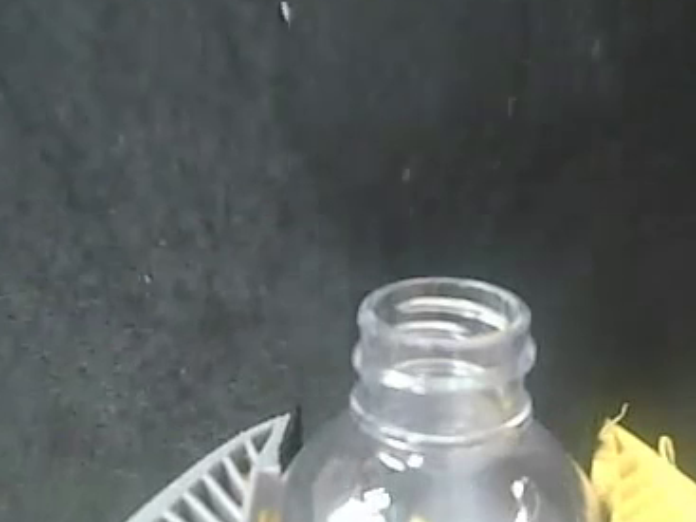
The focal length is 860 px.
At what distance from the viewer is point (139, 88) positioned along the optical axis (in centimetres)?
13.7

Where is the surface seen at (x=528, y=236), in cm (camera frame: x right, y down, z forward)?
(2.8, -0.4, 13.2)

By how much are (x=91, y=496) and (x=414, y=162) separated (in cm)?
8.9

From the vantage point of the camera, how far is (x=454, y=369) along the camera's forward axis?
0.104m

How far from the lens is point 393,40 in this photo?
0.127 metres

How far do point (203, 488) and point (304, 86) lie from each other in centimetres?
6.0

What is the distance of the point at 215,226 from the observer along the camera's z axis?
14.2 centimetres

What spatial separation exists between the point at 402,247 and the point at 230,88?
0.035 meters

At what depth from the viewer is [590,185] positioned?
5.02 inches

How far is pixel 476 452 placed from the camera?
104 millimetres

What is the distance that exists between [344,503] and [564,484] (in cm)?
2.8

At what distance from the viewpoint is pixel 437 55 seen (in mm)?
126

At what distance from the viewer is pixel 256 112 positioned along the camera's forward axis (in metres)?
0.134

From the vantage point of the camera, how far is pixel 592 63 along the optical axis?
0.401ft

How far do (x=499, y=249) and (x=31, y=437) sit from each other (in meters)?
0.093

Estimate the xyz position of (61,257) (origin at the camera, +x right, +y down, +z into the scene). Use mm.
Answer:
(-47, 0, 149)

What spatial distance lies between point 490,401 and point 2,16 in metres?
0.094

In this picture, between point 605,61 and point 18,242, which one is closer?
point 605,61

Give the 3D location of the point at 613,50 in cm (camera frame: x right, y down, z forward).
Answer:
(3.7, -2.9, 12.1)
